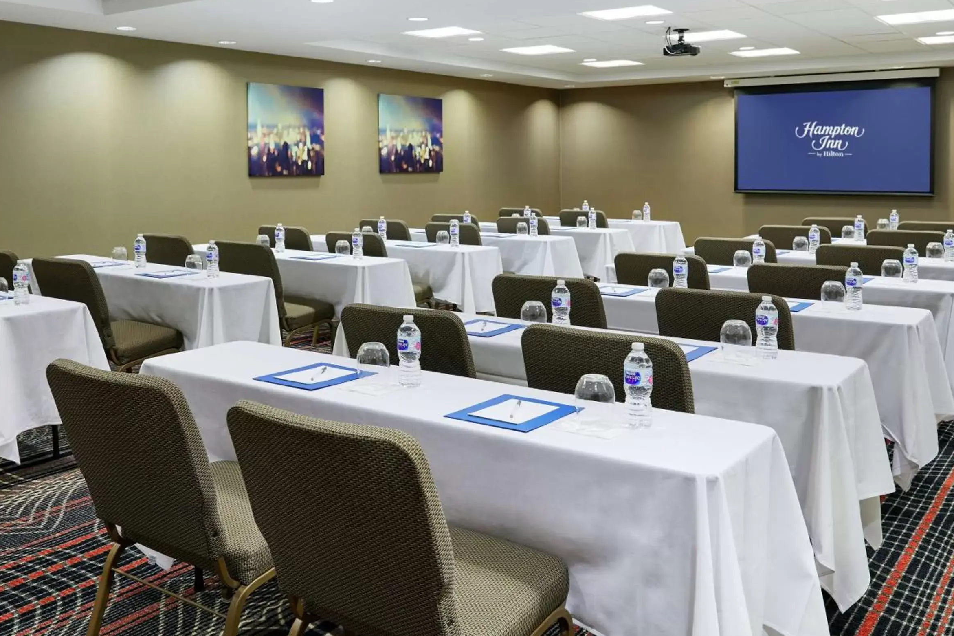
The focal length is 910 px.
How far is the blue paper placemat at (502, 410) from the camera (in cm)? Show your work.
Opposite edges: (445, 417), (576, 408)
Real size ≈ 36.6 cm
Size in the image = √((576 − 445)² + (417 − 408)²) = 131 px
Distance from the camera = focal length × real size ÷ size in the image = 910 × 36.6 ÷ 131 = 254.2 cm
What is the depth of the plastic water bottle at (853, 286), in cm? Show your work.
Opposite edges: (853, 262), (853, 310)
Real size ≈ 22.9 cm
Size in the image = 310 − 262 = 48 px
Distance from the camera = focal length × real size ÷ size in the image = 910 × 22.9 ÷ 48 = 434.1 cm
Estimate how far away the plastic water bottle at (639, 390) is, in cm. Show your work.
Opposite edges: (638, 342), (638, 427)
Real size ≈ 22.9 cm
Size in the image = 427 − 342 = 85 px
Distance from the camera = focal length × real size ÷ size in the image = 910 × 22.9 ÷ 85 = 245.2 cm
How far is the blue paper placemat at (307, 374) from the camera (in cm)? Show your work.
Opposite edges: (254, 379), (375, 373)
Real size ≈ 40.5 cm
Size in the image = √((375 − 254)² + (379 − 373)²) = 121 px
Distance from the camera = focal length × real size ÷ size in the image = 910 × 40.5 ÷ 121 = 304.6 cm
